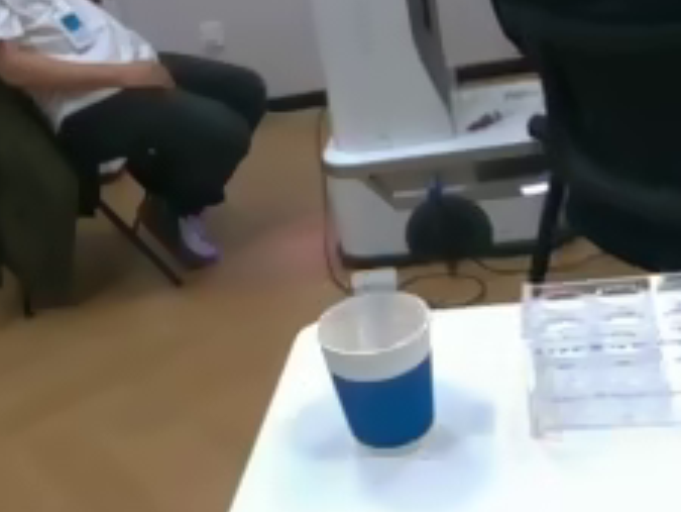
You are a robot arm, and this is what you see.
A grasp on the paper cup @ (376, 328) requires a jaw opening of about 7 cm.
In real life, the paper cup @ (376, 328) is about 10 cm long.
